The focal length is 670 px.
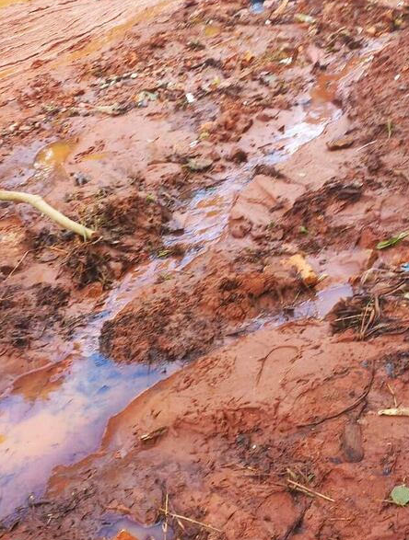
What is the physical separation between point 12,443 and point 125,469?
578mm

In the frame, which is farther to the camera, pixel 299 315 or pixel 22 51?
pixel 22 51

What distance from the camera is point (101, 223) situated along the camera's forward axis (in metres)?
3.88

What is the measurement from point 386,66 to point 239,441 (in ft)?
12.2

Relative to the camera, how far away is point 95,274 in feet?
11.9

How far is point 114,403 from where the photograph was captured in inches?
117

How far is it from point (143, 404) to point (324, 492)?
942 millimetres

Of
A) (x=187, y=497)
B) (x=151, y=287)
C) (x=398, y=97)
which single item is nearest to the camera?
(x=187, y=497)

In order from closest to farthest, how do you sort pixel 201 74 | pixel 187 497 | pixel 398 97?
pixel 187 497
pixel 398 97
pixel 201 74

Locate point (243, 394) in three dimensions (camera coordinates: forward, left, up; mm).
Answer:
(2744, -158, -506)

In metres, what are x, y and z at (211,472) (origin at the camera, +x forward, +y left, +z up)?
(2.47, -0.02, -0.74)

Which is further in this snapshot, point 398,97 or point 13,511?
point 398,97

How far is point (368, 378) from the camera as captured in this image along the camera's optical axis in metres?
2.64

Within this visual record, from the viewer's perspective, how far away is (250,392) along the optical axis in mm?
2745

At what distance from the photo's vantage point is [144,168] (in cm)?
447

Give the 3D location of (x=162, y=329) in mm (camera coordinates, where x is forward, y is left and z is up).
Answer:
(3210, 202, -287)

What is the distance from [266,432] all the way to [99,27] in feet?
18.6

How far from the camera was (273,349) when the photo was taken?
9.64ft

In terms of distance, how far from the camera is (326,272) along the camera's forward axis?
3.42 meters

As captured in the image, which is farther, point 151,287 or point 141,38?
point 141,38

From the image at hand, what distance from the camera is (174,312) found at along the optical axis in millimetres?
3278

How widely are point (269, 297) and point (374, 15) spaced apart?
13.5ft

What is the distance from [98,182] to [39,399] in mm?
1757
